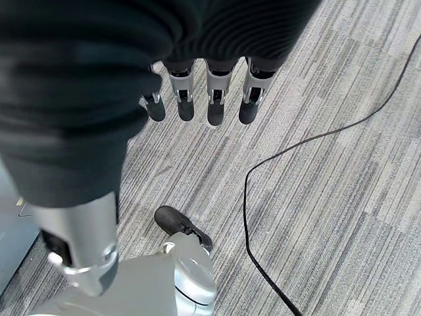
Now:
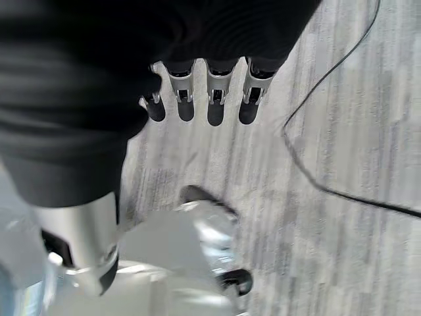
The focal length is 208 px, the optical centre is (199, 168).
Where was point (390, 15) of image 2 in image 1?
[398, 111]
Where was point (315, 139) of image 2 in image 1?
[285, 200]
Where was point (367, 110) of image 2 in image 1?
[342, 191]
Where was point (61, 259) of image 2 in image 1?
on the gripper
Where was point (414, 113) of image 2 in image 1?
[384, 211]
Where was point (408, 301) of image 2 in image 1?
out of view
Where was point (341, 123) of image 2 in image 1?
[314, 194]
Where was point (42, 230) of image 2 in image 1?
on the gripper
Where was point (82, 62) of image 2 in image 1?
on the gripper
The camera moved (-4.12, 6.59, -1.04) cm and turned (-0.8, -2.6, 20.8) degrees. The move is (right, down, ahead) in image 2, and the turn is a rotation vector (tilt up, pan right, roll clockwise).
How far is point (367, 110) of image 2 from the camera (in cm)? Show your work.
Match in image 1: (342, 191)
Lens distortion: small
With the camera's turn undone = (342, 191) rotated by (0.8, 2.6, -20.8) degrees = (355, 133)
Parallax in y = 133 - 110 = 23 px
Pixels from centre = 133 - 168 = -35 px
Depth = (focal length * move down - pixels from centre * move ahead) / parallax = (208 * 6.59 - (-35) * (-1.04)) / 23 = (1370.72 - 36.4) / 23 = 1334.32 / 23 = 58.0 cm
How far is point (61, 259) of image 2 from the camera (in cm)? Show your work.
Match in image 1: it moves with the camera, so can't triangulate
Depth ~ 7.0 cm
